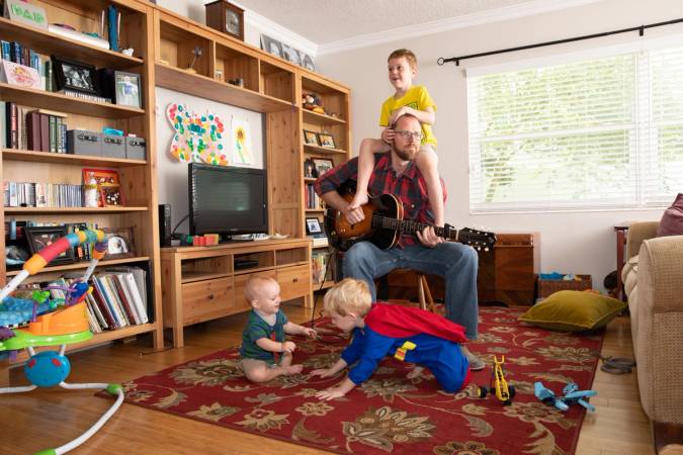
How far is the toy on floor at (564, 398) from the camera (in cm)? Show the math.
Edge pixels: (533, 392), (596, 394)
True size ≈ 22.0 cm
Size in the image = √((596 − 533)² + (394 − 392)²) = 63 px
Focal length ≈ 510 px
Depth = focal length × true size ÷ size in the image = 510 × 22.0 ÷ 63 = 178.1 cm
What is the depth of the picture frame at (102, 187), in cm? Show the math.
Edge pixels: (83, 186), (120, 186)
True size ≈ 21.2 cm
Size in the image = 120 − 83 = 37 px
Depth = focal length × true size ÷ size in the image = 510 × 21.2 ÷ 37 = 292.2 cm
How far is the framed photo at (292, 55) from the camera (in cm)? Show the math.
Edge pixels: (282, 43), (300, 65)
True size ≈ 25.8 cm
Size in the image = √((300 − 282)² + (65 − 43)²) = 28 px
Depth = focal length × true size ÷ size in the image = 510 × 25.8 ÷ 28 = 469.9 cm
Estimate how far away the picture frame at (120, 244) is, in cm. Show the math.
Edge pixels: (120, 228), (120, 257)
True size ≈ 16.1 cm
Size in the image = 257 − 228 = 29 px
Depth = focal length × true size ÷ size in the image = 510 × 16.1 ÷ 29 = 283.1 cm
